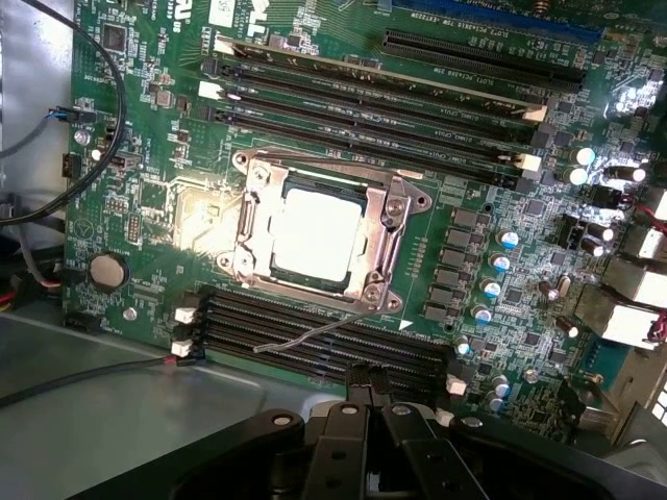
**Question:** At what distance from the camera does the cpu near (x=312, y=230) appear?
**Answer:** The camera is 20.9 cm from the cpu near (x=312, y=230).

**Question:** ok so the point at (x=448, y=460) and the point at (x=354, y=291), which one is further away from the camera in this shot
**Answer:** The point at (x=354, y=291) is further.

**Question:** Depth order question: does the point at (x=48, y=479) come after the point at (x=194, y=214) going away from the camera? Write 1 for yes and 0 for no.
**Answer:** 0

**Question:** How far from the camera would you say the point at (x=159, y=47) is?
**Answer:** 20.3 cm, roughly.

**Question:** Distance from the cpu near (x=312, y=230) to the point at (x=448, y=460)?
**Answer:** 14.3 cm or so.

